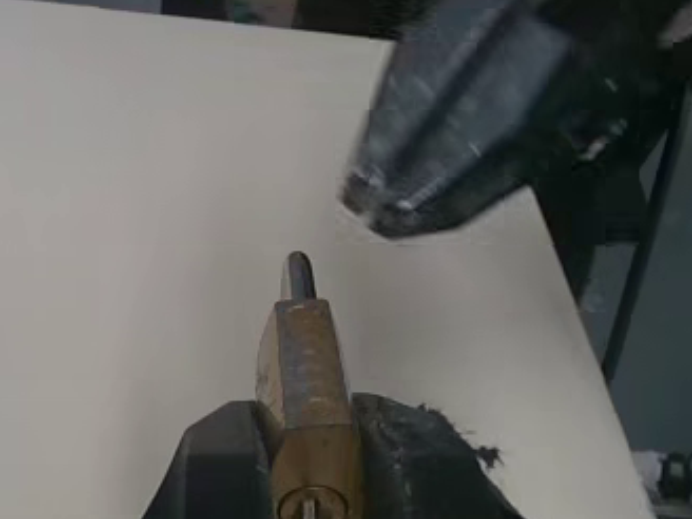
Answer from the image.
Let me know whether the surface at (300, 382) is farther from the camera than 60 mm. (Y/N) Y
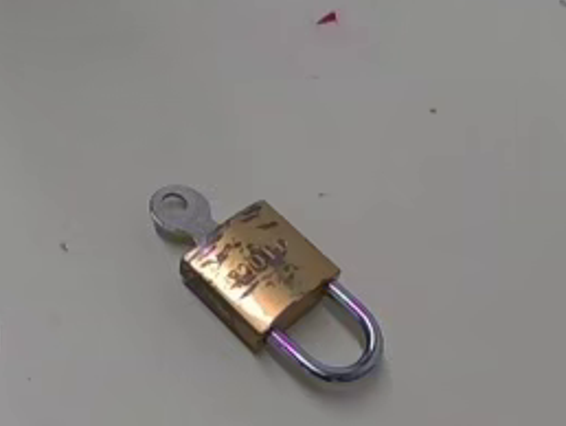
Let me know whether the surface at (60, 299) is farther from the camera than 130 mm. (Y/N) Y
